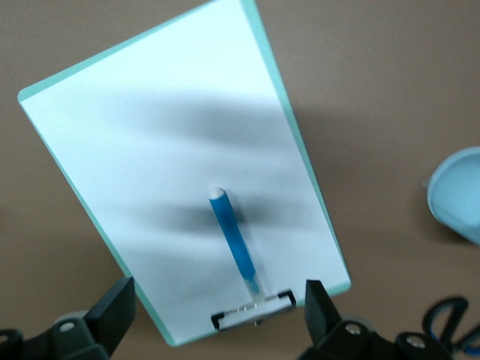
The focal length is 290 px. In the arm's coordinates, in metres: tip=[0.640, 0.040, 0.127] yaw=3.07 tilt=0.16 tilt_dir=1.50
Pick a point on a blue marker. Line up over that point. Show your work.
Blue marker: pixel (219, 199)
Going straight down, the gripper lands at: (229, 211)
Gap right in the picture ~ -0.008 m
Gap up in the picture ~ 0.012 m
Picture right, in the arm's axes = (cos(yaw), sin(yaw)) = (cos(3.07), sin(3.07)) = (-0.997, 0.072)
Picture up, in the arm's axes = (-sin(yaw), cos(yaw)) = (-0.072, -0.997)
Move = gap right * picture right + gap up * picture up = -0.008 * (-0.997, 0.072) + 0.012 * (-0.072, -0.997) = (0.007, -0.013) m
New position = tip + move = (0.640, 0.040) + (0.007, -0.013) = (0.647, 0.027) m
Distance to move = sqrt(0.007**2 + (-0.013)**2) = 0.015 m
Lined up already (within 0.02 m)? 0.015 < 0.02, so yes
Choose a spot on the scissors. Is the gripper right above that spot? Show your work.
Scissors: pixel (457, 304)
Going straight down, the gripper lands at: (229, 211)
Gap right in the picture ~ 0.252 m
Gap up in the picture ~ -0.118 m
Picture right, in the arm's axes = (cos(yaw), sin(yaw)) = (cos(3.07), sin(3.07)) = (-0.997, 0.072)
Picture up, in the arm's axes = (-sin(yaw), cos(yaw)) = (-0.072, -0.997)
Move = gap right * picture right + gap up * picture up = 0.252 * (-0.997, 0.072) + (-0.118) * (-0.072, -0.997) = (-0.243, 0.136) m
New position = tip + move = (0.640, 0.040) + (-0.243, 0.136) = (0.397, 0.176) m
Distance to move = sqrt((-0.243)**2 + 0.136**2) = 0.278 m
Lined up (within 0.02 m)? 0.278 >= 0.02, so no
